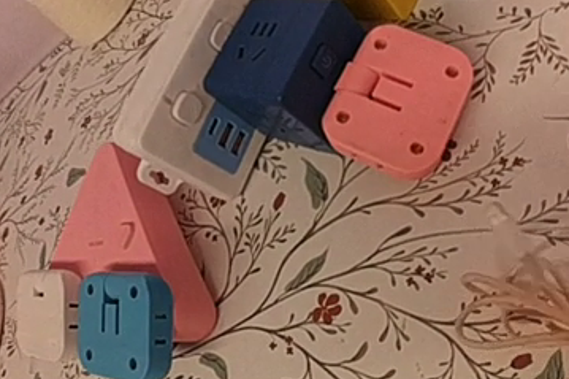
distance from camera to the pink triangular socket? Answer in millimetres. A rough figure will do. ~293 mm
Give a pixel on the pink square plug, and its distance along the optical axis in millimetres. [397, 99], 239 mm
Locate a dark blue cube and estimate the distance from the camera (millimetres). [279, 65], 237 mm
